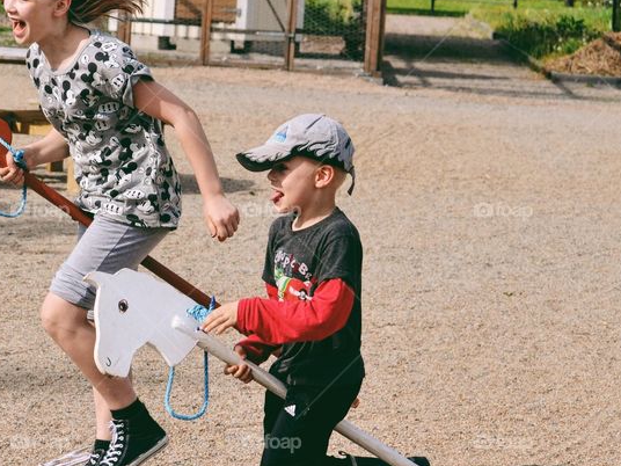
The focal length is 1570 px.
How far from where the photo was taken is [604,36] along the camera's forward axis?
23.5 m

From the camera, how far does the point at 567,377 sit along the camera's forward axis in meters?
6.68

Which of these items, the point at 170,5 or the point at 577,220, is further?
the point at 170,5

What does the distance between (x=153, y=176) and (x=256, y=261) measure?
168 inches

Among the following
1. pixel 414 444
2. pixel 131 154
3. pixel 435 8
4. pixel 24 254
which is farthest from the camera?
pixel 435 8

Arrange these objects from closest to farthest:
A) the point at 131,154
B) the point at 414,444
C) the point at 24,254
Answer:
1. the point at 131,154
2. the point at 414,444
3. the point at 24,254

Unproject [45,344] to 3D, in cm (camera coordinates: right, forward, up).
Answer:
(-115, 679, -49)

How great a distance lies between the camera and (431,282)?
8.66 m

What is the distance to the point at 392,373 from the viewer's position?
6.62 metres

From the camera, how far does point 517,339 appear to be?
290 inches

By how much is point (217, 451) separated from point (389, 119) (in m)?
11.6

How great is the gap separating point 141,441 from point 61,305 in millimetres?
513

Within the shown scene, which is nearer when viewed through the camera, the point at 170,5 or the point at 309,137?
the point at 309,137

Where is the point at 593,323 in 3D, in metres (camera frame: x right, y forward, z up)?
(1.39, 7.78, -0.45)

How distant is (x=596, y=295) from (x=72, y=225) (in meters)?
3.31

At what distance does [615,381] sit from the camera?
6648 millimetres

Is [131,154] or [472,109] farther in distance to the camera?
[472,109]

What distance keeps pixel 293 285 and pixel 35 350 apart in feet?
9.71

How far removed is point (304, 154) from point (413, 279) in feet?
15.8

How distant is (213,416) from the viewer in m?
5.87

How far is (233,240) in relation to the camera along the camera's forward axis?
9.63m

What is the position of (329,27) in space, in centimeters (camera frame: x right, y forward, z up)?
(30, 2494, 324)

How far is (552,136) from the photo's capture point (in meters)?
16.2
